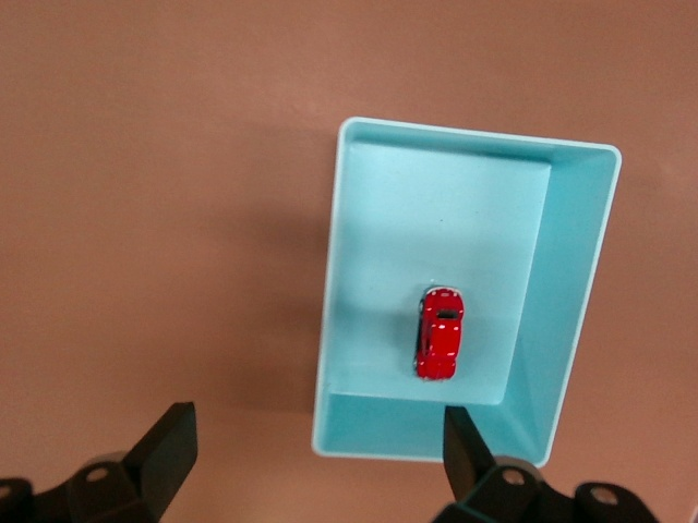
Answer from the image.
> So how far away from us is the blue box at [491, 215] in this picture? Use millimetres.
464 millimetres.
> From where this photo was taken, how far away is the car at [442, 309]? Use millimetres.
446 millimetres.
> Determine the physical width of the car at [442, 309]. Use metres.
0.044 metres.
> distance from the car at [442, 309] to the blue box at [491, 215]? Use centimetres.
11.9 centimetres.
